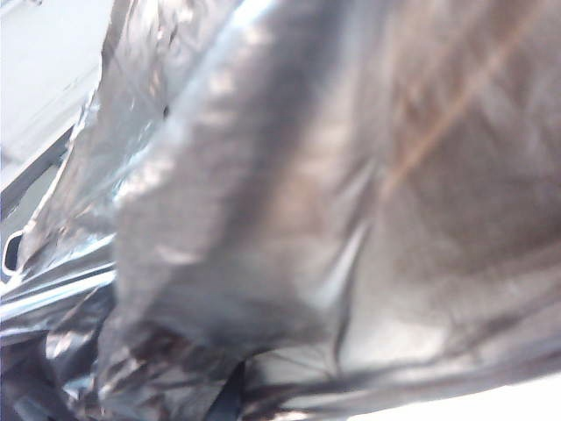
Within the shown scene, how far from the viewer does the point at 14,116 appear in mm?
2239

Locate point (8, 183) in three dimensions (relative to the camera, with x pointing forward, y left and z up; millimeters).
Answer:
(2478, 1717, 158)

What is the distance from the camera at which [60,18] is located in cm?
212.1

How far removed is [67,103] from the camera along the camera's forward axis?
2496mm

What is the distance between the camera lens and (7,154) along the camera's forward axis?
2362 mm

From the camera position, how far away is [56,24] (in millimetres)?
2118

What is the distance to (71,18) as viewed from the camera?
7.125 feet

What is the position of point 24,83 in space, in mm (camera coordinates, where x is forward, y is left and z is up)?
(2169, 1419, 681)

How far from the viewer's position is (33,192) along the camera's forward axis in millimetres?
2684

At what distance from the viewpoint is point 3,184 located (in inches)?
96.81

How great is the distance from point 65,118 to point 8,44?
63.6 cm

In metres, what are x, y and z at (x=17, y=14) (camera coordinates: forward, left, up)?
(1.923, 1.298, 0.945)

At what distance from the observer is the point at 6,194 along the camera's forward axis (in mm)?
2521
